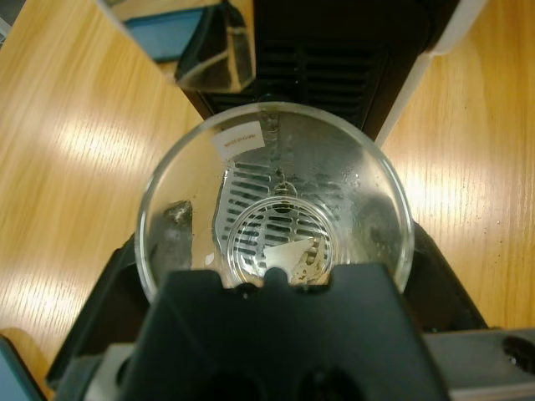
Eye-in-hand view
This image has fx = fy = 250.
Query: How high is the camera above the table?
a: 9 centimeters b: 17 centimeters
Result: b
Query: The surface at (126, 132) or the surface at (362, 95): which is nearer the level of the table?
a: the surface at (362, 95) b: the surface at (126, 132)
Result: b
